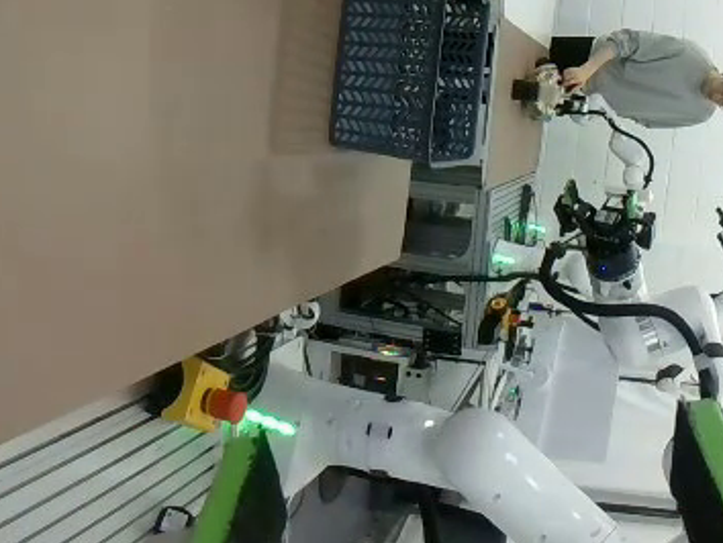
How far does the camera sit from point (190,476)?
About 94.6 cm.
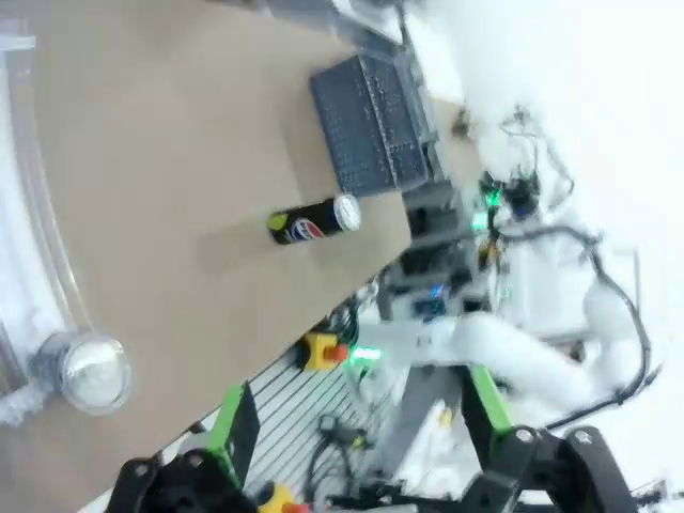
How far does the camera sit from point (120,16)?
About 36.9 cm.
